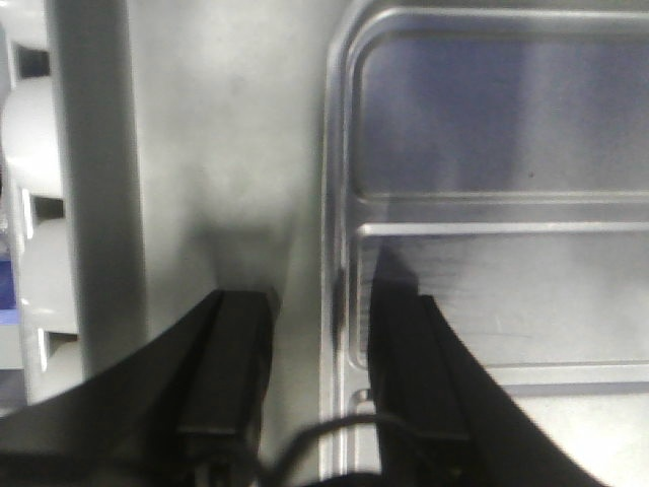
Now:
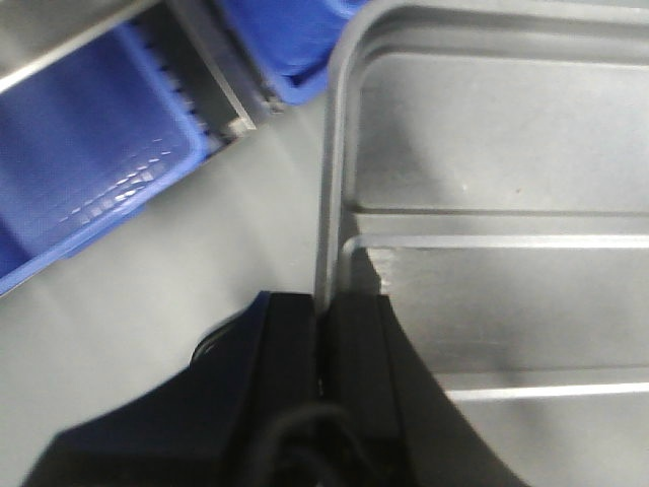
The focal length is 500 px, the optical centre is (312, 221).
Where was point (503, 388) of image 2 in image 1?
[536, 399]
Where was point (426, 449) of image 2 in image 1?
on the gripper
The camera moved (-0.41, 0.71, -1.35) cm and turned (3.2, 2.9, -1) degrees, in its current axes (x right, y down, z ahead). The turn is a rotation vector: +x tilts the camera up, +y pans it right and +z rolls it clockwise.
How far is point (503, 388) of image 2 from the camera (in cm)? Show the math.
Same point in image 1: (536, 399)
Lens distortion: small
Corrected for the turn = (536, 399) rotated by (-3.2, -2.9, 1) degrees = (507, 431)
Disparity in y = 431 − 388 = 43 px
Pixels from centre = 431 − 221 = 210 px
Depth = (focal length × move down − pixels from centre × move ahead) ÷ disparity = (500 × 0.71 − 210 × (-1.35)) ÷ 43 = (355 − (-283.5)) ÷ 43 = 638.5 ÷ 43 = 14.8 cm
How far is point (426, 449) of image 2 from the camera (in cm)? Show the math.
Same point in image 1: it moves with the camera, so can't triangulate
Estimated depth ≈ 6.5 cm
